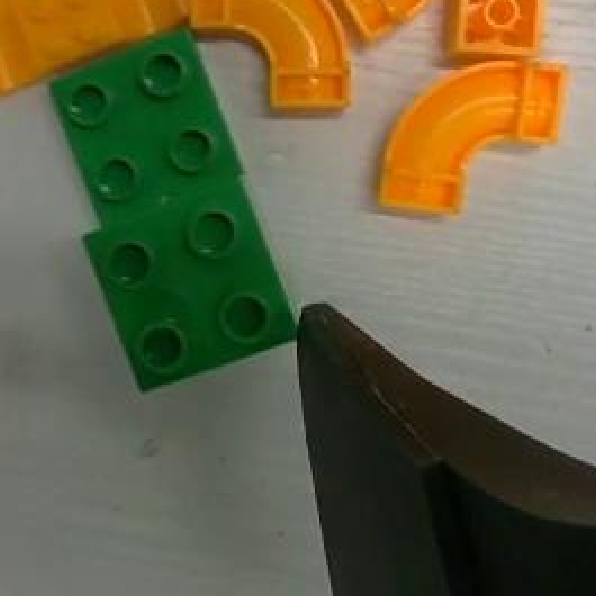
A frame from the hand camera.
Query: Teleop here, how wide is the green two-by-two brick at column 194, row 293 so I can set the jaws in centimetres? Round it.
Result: 3 cm.
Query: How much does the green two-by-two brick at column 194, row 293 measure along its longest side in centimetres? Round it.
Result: 7 cm.
